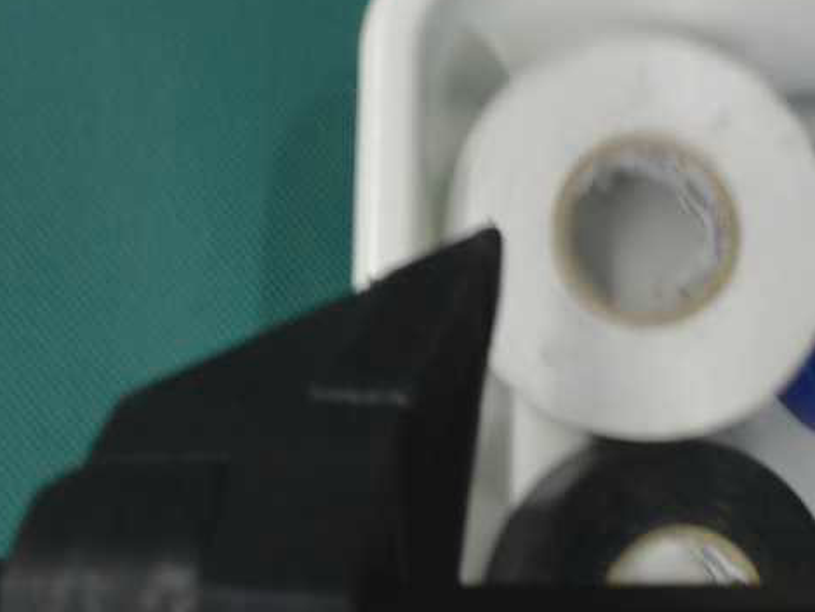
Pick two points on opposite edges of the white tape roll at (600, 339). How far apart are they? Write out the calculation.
Real size ≈ 7.7 cm
Opposite edges: (588, 45), (710, 430)
Size in the image = √((710 - 588)² + (430 - 45)²) = 404 px
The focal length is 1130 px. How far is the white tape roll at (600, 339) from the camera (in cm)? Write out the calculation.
Depth = focal length · real size / size in the image = 1130 · 7.7 / 404 = 21.5 cm
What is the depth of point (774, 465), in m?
0.25
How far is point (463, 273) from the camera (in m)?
0.12
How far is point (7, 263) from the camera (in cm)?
21.1
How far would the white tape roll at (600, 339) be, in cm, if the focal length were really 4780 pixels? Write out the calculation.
Depth = focal length · real size / size in the image = 4780 · 7.7 / 404 = 91.1 cm
